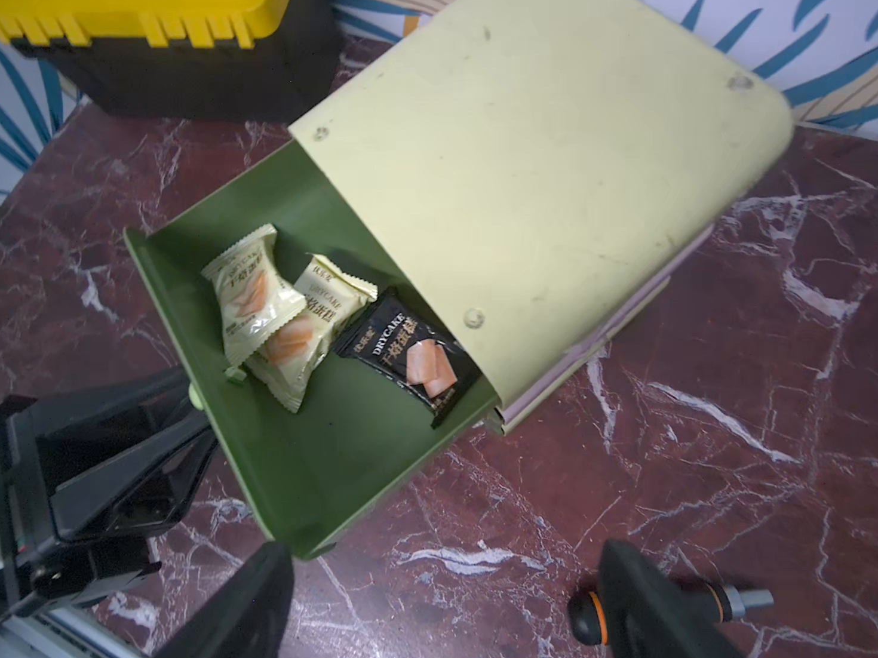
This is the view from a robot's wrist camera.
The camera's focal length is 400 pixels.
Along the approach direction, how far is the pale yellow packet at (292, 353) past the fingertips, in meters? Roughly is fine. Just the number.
0.14

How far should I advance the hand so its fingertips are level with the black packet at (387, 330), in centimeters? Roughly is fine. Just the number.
15

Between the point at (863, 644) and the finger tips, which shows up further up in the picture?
the finger tips

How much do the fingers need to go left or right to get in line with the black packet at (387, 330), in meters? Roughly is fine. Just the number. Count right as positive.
-0.03

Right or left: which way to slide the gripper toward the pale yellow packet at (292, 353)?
left

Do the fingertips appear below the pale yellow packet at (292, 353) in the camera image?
yes

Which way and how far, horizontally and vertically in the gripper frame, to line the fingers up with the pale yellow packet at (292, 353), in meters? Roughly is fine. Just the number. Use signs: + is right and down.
-0.09, 0.03

